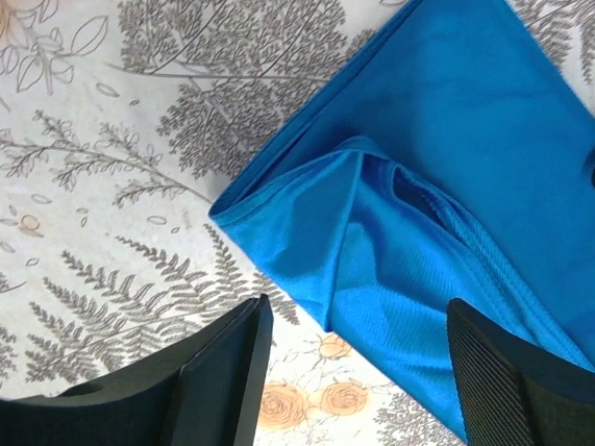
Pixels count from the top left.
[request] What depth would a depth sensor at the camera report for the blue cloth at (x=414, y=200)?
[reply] 20.5cm.
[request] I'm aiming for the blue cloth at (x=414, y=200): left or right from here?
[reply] Right.
